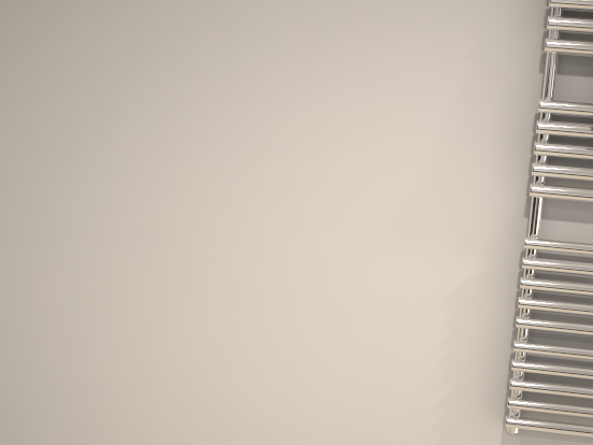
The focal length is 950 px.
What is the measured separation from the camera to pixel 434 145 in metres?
1.57

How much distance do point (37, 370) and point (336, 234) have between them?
2.06ft

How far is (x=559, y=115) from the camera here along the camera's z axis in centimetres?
151

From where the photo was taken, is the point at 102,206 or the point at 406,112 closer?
the point at 406,112

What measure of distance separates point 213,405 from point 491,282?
0.56 metres

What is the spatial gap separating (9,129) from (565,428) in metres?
1.09

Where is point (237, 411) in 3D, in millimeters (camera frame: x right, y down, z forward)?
(-104, 340, 1772)

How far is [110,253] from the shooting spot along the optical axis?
5.68 feet

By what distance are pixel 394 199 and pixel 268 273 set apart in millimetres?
263

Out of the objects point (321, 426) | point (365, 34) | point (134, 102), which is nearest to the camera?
point (365, 34)

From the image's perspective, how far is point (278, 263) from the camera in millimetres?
1676

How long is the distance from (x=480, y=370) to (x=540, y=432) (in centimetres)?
15

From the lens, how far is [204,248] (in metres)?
1.69

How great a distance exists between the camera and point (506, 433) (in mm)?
1686

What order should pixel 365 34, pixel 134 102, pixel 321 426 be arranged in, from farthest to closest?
1. pixel 321 426
2. pixel 134 102
3. pixel 365 34

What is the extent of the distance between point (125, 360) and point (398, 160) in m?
0.63

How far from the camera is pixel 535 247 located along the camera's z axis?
1539 millimetres

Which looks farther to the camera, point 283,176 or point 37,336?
point 37,336

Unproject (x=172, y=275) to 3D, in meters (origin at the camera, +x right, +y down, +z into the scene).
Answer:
(-0.22, 0.09, 1.72)

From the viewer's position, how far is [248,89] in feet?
5.24

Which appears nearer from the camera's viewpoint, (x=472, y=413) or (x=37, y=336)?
(x=472, y=413)

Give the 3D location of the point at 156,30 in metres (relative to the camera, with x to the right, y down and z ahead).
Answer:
(-0.24, -0.32, 1.60)

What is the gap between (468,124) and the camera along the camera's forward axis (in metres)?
1.54
